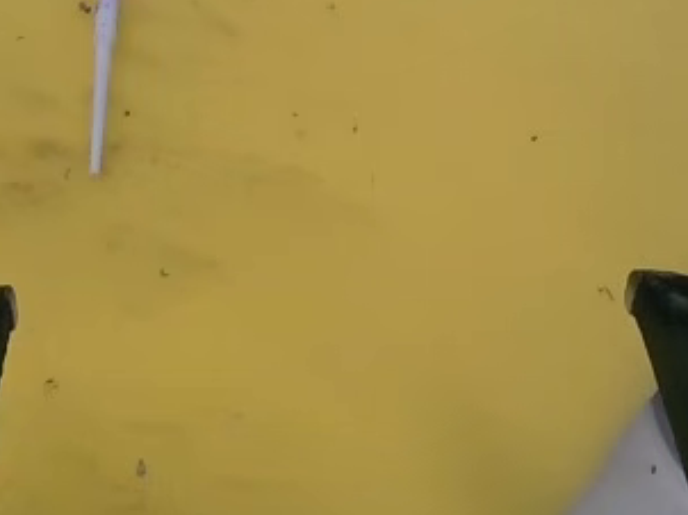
From the viewpoint of this shot, is the point at [247, 488] under 300 millimeters away? Return a boolean. -> True
need distance the point at [181, 110] to the point at [149, 48]
[millimeters] -> Looks like 16 millimeters.
What's the distance from my viewpoint to the point at [80, 33]? [millimeters] -> It's roughly 184 millimeters from the lens.
Is the point at [115, 17] more distant from the camera than 400 millimeters? Return a boolean. -> False
